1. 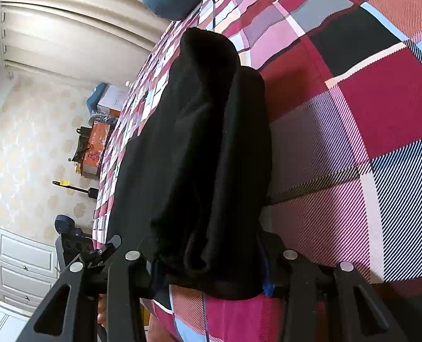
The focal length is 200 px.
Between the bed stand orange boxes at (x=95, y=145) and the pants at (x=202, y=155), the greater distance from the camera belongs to the bed stand orange boxes.
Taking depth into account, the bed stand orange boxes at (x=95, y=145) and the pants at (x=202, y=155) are 210.7 centimeters apart.
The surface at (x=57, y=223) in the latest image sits 154.3 centimeters from the camera.
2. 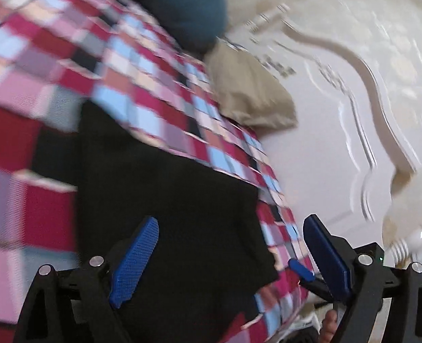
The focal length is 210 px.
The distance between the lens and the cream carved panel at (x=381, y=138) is 55.9 centimeters.
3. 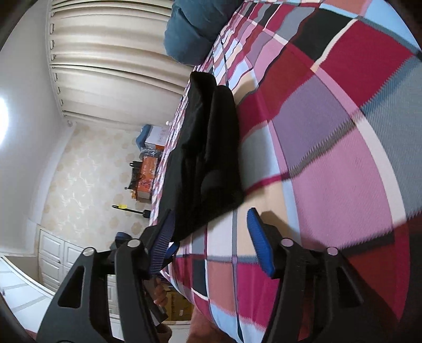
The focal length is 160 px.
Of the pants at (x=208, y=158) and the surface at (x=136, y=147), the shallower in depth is the pants at (x=208, y=158).
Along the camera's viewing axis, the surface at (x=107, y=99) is 165.6 centimeters out.
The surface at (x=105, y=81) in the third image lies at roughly 138.0 centimeters from the camera.
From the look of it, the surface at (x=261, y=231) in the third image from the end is 10.7 centimeters from the camera.
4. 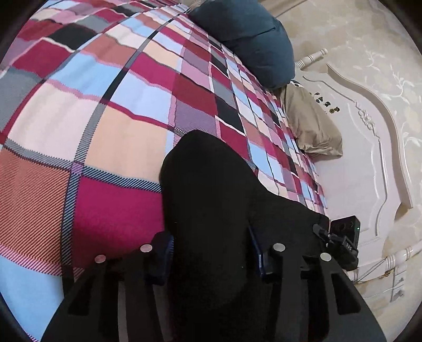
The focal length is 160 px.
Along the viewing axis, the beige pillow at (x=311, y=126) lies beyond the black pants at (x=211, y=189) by 46.0 centimeters.
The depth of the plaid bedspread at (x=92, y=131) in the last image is 8.5 centimeters.
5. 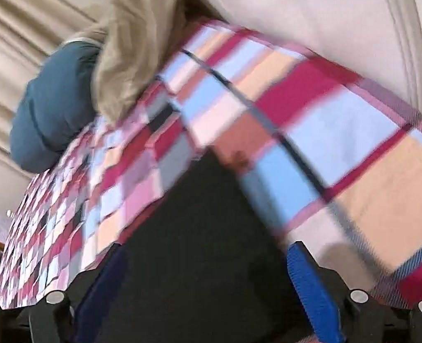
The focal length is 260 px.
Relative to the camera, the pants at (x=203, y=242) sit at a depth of 20.2 centimeters.
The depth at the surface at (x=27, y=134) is 76.3 centimeters.
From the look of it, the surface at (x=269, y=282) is 14.8 centimeters from the camera.
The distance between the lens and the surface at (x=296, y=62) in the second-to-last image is 98.8 centimeters.
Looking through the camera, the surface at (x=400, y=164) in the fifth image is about 12.5 centimeters away.
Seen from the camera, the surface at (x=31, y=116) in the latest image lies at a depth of 74.4 centimeters.
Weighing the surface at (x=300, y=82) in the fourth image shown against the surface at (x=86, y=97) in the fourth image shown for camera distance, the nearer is the surface at (x=86, y=97) in the fourth image shown.
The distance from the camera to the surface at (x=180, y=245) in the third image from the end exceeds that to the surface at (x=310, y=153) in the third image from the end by 22.7 centimeters.
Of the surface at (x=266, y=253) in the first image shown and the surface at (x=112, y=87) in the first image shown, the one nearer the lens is the surface at (x=266, y=253) in the first image shown.
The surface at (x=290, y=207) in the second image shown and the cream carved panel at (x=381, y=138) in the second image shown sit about 44.1 centimeters from each other.
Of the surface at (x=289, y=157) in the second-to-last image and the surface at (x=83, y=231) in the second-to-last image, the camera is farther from the surface at (x=289, y=157) in the second-to-last image.
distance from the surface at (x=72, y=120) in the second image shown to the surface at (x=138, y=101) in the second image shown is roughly 14.3 centimeters
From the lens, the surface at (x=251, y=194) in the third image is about 14.4 centimeters away.
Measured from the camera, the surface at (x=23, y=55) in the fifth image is 114.2 centimeters away.
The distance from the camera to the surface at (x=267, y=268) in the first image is 7.7 centimeters.
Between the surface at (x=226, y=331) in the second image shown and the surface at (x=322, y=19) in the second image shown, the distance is 148.2 centimeters.
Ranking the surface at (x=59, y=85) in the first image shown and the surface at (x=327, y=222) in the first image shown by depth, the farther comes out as the surface at (x=59, y=85) in the first image shown.
